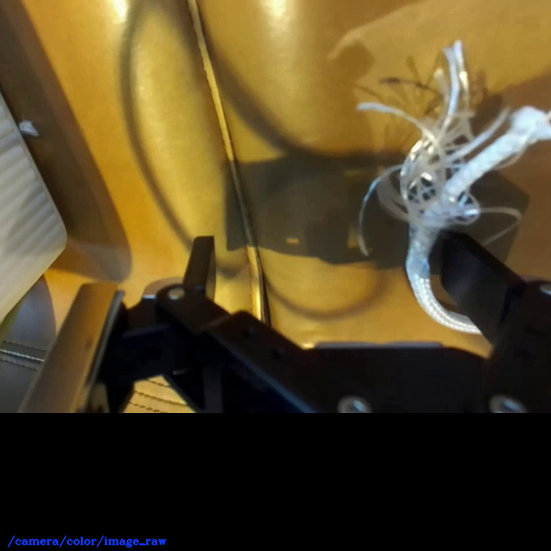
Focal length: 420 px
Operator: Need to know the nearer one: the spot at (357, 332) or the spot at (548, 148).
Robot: spot at (548, 148)
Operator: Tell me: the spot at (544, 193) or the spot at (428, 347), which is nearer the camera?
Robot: spot at (428, 347)
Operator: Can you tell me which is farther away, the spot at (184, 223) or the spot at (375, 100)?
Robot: spot at (184, 223)
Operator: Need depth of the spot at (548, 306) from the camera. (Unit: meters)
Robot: 0.105
